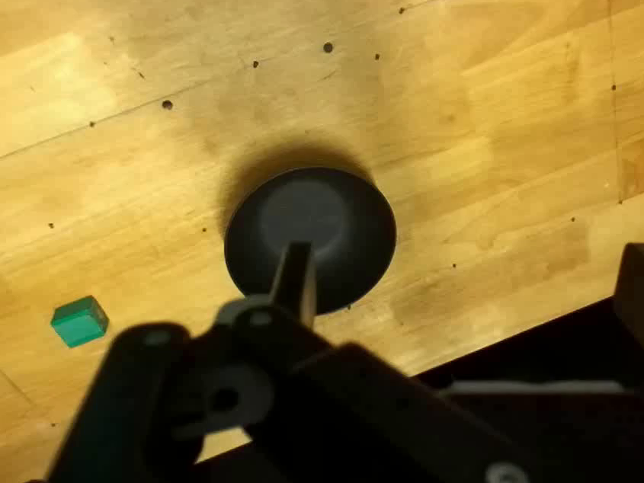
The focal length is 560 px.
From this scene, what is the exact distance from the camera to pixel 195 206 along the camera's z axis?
58.6cm

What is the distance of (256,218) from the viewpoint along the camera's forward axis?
595 mm

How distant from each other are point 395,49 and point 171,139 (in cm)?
23.4

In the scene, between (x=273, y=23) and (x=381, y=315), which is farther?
(x=381, y=315)

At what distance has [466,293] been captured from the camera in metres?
0.683

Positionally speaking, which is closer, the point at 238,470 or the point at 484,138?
the point at 484,138

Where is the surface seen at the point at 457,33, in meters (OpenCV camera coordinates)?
(0.135, -0.207, 0.544)

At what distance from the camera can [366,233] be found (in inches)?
23.90

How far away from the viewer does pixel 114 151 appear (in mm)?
551

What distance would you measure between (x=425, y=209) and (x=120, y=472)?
0.569 metres

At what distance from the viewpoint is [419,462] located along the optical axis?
0.072 meters

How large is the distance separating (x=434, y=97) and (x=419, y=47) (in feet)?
0.175

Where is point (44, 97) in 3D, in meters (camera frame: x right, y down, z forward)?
(-0.247, -0.129, 0.522)

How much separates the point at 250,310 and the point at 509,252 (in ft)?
1.976

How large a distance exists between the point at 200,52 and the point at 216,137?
0.261ft

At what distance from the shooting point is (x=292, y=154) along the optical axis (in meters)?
0.574

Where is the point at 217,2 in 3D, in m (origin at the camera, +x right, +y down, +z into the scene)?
(-0.092, -0.214, 0.507)

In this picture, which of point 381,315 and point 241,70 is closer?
point 241,70

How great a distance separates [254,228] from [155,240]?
0.102 m

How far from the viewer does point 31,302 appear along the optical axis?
23.90 inches

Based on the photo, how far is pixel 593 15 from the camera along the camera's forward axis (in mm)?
552
